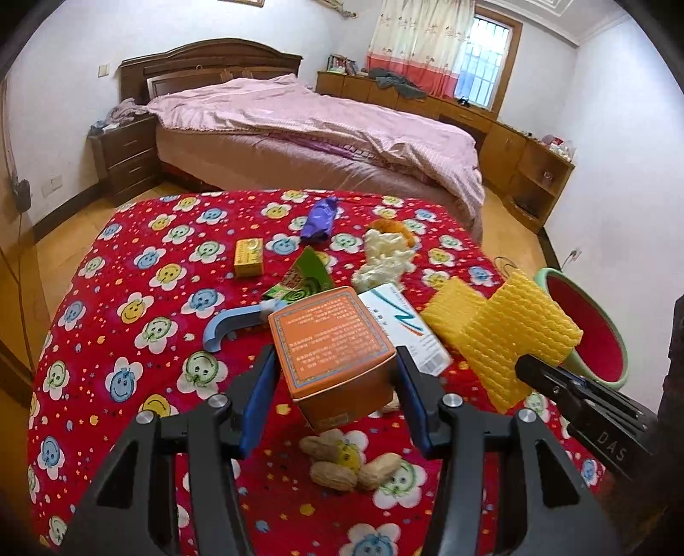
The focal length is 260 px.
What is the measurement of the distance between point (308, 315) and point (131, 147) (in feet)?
5.880

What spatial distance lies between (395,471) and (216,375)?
0.471ft

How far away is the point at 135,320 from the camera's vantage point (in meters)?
0.181

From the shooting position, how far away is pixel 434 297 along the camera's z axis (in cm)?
25.5

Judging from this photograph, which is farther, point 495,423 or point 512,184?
point 512,184

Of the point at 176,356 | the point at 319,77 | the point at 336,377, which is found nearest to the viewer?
the point at 336,377

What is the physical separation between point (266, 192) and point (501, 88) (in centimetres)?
353.9

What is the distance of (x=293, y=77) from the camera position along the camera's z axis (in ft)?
6.998

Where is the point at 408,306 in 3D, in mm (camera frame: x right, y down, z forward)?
(58, 20, 214)

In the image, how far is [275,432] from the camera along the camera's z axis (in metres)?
0.150

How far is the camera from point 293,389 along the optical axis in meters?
0.091

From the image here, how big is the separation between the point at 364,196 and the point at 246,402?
1.257ft

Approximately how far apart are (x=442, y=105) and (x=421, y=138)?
197.2cm

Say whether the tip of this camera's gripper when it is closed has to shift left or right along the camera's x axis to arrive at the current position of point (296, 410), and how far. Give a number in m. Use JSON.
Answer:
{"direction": "left", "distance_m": 0.029}

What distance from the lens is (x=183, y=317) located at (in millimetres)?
197

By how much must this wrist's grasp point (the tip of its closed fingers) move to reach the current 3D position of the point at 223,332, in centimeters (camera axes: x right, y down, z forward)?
(-9.0, 0.4, 5.9)

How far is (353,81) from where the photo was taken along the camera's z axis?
2.615 metres

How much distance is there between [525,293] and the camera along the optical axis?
6.06 inches

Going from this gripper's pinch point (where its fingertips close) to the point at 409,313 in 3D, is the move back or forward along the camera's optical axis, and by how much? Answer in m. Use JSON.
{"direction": "forward", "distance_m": 0.079}

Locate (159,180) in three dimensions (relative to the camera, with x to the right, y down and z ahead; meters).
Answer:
(-1.229, -0.699, 1.392)

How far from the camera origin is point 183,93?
4.156 ft

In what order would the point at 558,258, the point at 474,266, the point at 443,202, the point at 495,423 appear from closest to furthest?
the point at 495,423 → the point at 474,266 → the point at 443,202 → the point at 558,258

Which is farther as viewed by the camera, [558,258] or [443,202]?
[558,258]

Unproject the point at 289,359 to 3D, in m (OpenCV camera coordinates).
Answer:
(-0.020, 0.031, 0.102)

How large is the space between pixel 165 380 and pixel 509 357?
9.86 inches

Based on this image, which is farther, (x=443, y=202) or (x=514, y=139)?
(x=514, y=139)

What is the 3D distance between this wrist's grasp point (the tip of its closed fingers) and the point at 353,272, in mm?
151
